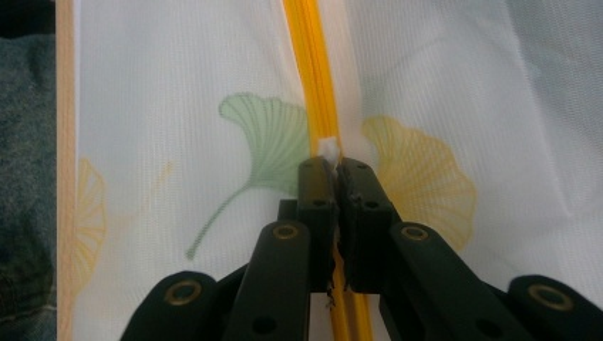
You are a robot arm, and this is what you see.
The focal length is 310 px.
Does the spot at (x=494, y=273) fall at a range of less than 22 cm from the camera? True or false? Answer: true
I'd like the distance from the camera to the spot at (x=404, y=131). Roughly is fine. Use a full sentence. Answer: The camera sees the spot at (x=404, y=131) at a depth of 10 cm.
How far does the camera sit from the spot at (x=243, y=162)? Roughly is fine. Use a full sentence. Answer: In camera coordinates, the spot at (x=243, y=162) has a depth of 10 cm.
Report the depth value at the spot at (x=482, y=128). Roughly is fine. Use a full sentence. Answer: Relative to the camera, the spot at (x=482, y=128) sits at a depth of 12 cm.
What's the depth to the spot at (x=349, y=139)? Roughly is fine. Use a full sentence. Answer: The z-distance from the camera to the spot at (x=349, y=139) is 10 cm.
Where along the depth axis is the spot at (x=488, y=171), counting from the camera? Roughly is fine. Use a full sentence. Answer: The spot at (x=488, y=171) sits 12 cm from the camera.
